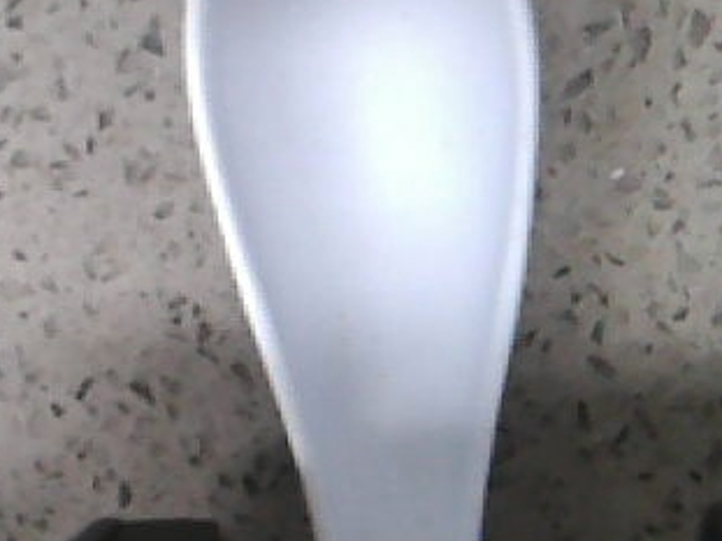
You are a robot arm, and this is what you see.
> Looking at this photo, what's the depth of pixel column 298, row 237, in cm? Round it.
13 centimetres
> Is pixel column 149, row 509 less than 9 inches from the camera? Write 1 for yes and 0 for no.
1
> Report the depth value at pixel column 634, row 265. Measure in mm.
141 millimetres
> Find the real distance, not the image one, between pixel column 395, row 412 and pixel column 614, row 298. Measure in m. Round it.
0.03 metres
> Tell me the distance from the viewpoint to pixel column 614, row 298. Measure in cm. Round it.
14 centimetres
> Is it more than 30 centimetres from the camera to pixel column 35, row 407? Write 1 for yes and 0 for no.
0
